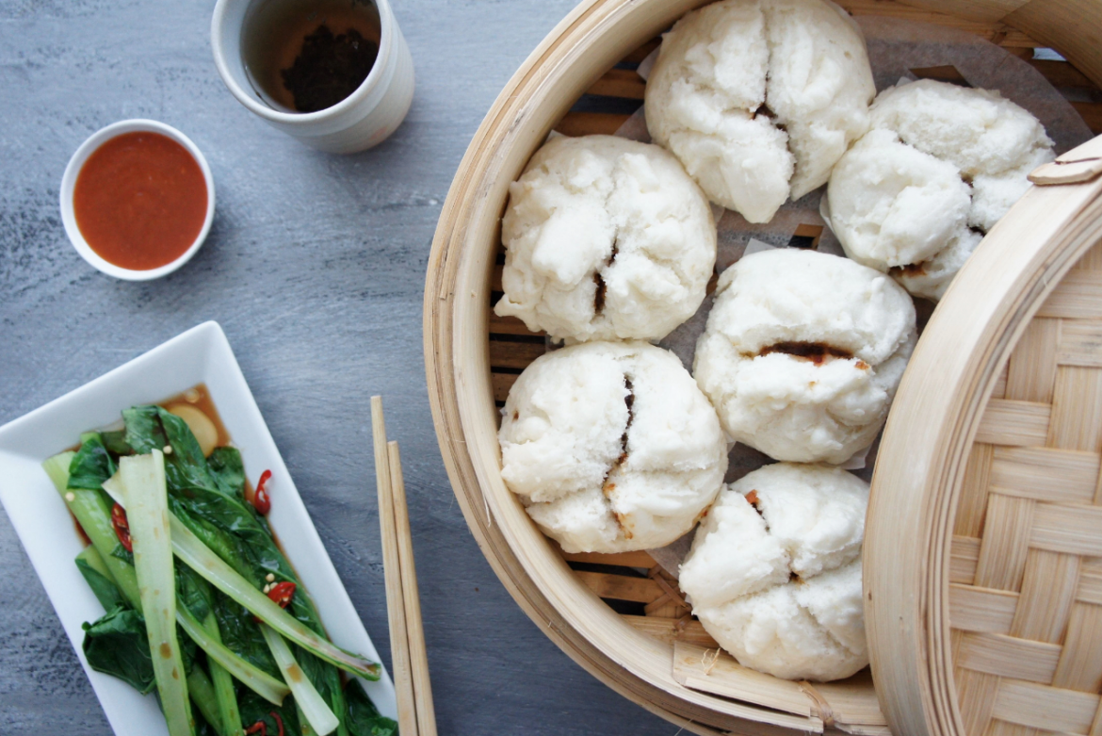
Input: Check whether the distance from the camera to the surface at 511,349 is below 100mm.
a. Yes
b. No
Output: b
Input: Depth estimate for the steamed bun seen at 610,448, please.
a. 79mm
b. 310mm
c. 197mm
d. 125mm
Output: b
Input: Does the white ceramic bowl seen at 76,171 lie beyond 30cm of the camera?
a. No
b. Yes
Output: b
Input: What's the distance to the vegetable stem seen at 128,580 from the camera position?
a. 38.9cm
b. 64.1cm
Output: a
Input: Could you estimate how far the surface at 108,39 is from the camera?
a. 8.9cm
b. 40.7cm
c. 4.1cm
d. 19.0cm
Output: b
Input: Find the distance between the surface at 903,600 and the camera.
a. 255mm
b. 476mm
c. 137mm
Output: a
